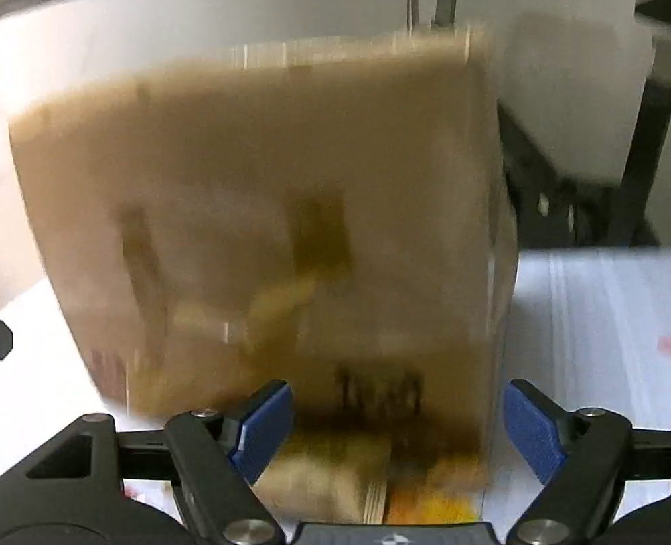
Farther one, the point at <190, 226> or the point at <97, 290>?

the point at <97, 290>

